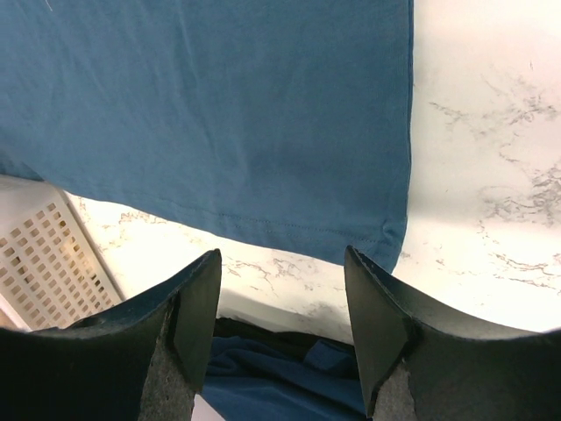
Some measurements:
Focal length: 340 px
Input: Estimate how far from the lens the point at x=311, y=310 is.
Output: about 27.1 centimeters
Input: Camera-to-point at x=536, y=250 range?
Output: about 16.3 centimeters
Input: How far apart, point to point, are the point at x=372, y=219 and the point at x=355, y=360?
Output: about 11.0 centimeters
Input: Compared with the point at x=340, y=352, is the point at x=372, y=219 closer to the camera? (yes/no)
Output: yes
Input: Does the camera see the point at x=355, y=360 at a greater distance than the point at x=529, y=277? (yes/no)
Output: yes
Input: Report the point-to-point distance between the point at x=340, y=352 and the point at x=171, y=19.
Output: about 22.9 centimeters
